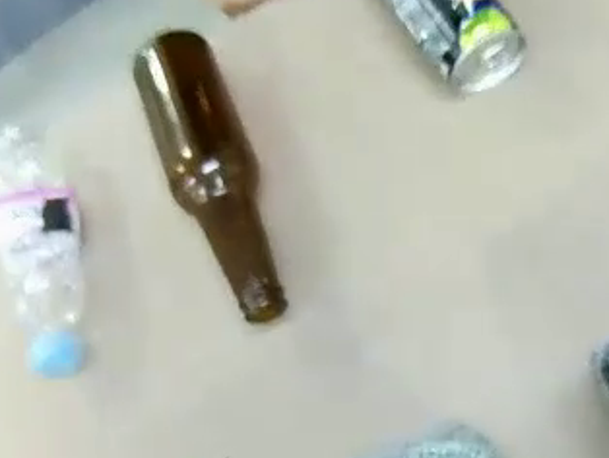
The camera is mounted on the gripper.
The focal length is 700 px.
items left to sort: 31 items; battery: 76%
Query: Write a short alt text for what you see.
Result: A brown glass bottle, a clear plastic bottle and a metal can lie on a pale surface.
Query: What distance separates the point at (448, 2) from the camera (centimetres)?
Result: 36.8 centimeters.
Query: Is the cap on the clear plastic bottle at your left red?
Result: No, the cap on that bottle is light blue.
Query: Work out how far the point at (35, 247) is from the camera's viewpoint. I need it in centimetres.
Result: 42.0 centimeters.
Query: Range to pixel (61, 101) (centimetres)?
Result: 139.2 centimeters.
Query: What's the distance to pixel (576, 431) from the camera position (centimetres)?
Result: 31.8 centimeters.
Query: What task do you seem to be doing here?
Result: Perhaps sorting or picking up recyclables
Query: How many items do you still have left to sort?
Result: 31 items
